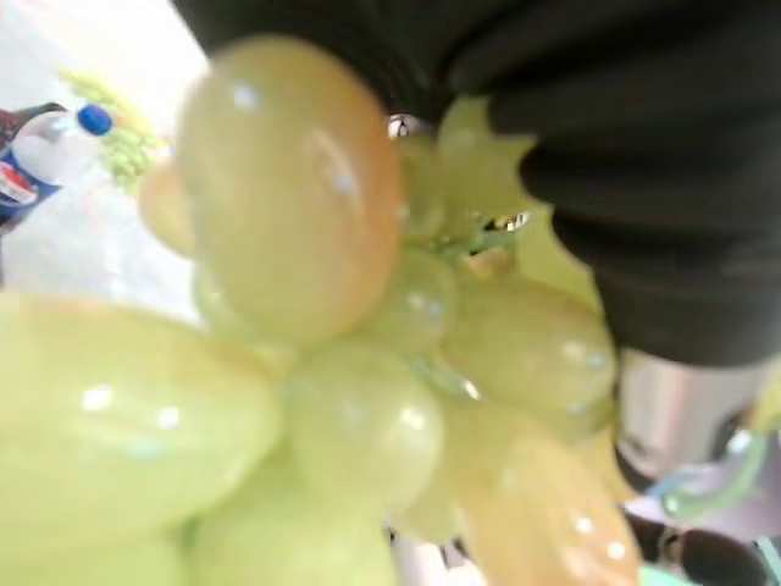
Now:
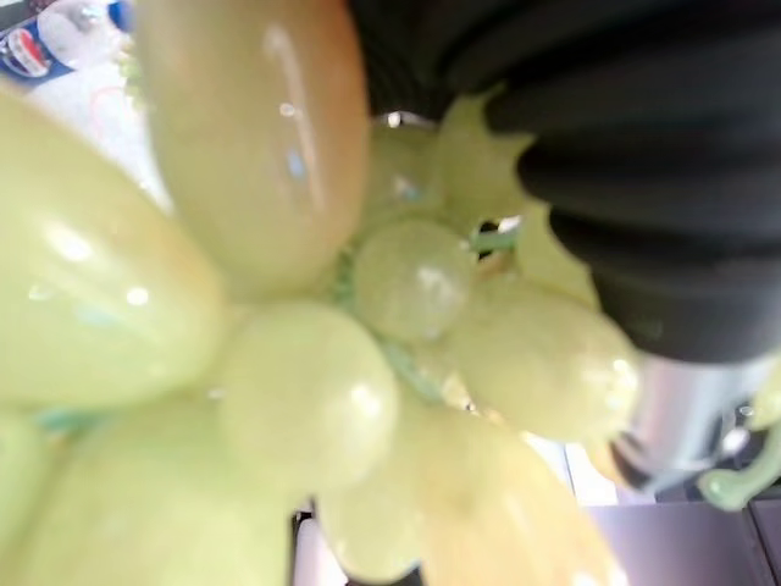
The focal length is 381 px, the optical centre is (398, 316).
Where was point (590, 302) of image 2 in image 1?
moved
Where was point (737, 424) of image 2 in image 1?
on the gripper
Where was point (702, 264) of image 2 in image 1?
on the gripper
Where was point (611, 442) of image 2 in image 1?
on the gripper
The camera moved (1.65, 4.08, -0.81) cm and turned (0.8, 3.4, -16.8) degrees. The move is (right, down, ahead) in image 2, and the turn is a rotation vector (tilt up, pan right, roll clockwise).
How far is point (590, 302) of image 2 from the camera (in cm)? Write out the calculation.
Match in image 1: it moved, so can't triangulate
Depth by eye ≈ 6.7 cm
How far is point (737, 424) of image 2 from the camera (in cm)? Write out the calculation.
Match in image 1: it moves with the camera, so can't triangulate
Depth by eye ≈ 7.0 cm
